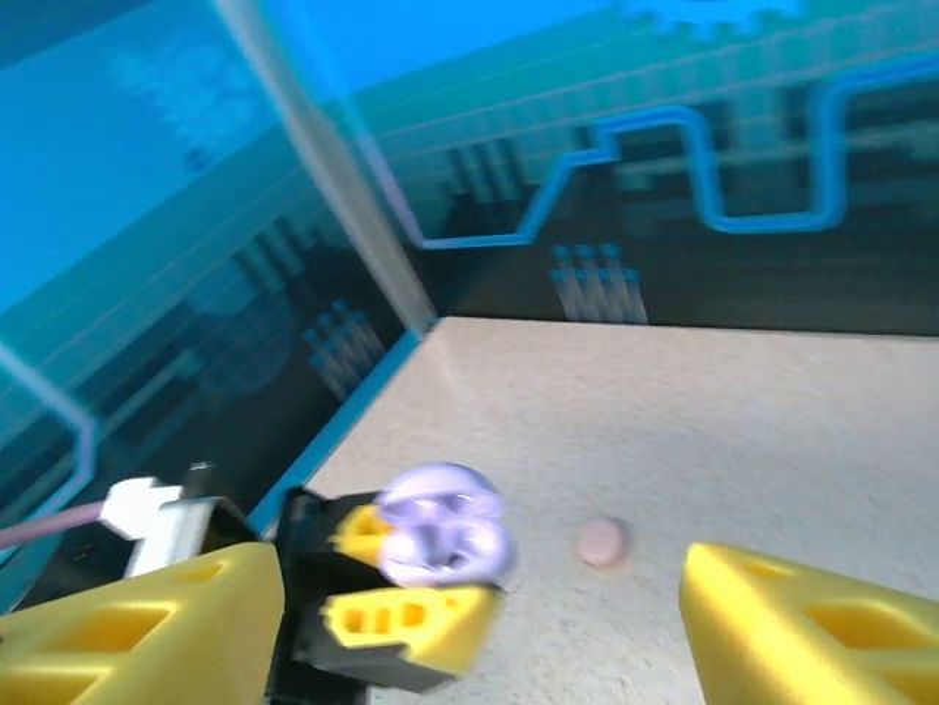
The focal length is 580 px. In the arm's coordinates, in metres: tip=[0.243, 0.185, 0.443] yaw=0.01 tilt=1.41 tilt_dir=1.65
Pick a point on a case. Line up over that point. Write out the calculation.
Case: pixel (439, 536)
Going straight down, the gripper lands: below the picture
Offset right in the picture ≈ -0.049 m
Offset up in the picture ≈ 0.077 m
Picture right, in the arm's axes = (cos(yaw), sin(yaw)) = (cos(0.01), sin(0.01)) = (1.000, 0.010)
Picture up, in the arm's axes = (-sin(yaw), cos(yaw)) = (-0.010, 1.000)
Move = offset right × picture right + offset up × picture up = -0.049 × (1.000, 0.010) + 0.077 × (-0.010, 1.000) = (-0.050, 0.077) m
Goal = tip + move = (0.243, 0.185) + (-0.050, 0.077) = (0.193, 0.262) m
Length of the move = √((-0.050)² + 0.077²) = 0.092 m
Lined up to begin with (within 0.02 m)? 0.092 ≥ 0.02, so no
